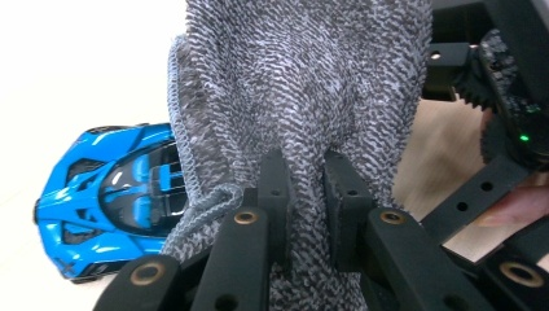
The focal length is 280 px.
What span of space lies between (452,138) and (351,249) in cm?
14.4

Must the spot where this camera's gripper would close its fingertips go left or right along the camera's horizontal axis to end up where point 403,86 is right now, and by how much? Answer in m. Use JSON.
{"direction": "right", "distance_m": 0.030}

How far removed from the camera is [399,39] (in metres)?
0.089

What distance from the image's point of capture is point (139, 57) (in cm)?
17.5

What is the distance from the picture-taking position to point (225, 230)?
63 mm

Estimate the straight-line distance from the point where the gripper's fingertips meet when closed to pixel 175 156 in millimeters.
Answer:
54

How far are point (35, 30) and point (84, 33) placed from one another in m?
0.029

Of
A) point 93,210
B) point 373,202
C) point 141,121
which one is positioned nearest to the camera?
point 373,202

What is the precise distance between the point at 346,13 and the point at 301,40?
0.059 ft

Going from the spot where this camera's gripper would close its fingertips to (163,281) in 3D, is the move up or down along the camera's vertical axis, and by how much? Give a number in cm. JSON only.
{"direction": "down", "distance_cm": 1.7}

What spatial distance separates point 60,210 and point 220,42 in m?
0.101

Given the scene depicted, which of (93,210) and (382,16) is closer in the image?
(382,16)

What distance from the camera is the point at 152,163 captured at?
0.409 ft

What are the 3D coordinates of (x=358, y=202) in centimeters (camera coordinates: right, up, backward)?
(2.0, -1.1, -6.8)

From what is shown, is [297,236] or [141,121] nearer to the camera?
[297,236]

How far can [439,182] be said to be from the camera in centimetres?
16.5

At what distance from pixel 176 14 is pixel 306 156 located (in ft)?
0.523

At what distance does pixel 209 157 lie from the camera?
98 mm

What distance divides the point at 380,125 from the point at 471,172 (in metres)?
0.120

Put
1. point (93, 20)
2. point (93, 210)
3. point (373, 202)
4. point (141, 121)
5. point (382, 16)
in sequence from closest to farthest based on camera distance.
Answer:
point (373, 202) → point (382, 16) → point (93, 210) → point (141, 121) → point (93, 20)

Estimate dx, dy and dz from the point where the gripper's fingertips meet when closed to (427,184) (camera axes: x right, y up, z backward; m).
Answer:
(0.080, -0.010, -0.050)

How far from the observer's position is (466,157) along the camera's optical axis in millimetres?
173

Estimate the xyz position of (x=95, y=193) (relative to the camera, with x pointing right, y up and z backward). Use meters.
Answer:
(-0.079, -0.017, -0.123)

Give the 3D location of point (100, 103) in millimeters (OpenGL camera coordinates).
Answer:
(-101, 30, -162)

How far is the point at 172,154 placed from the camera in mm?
123

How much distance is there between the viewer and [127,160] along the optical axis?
0.128m

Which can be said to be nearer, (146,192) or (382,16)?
(382,16)
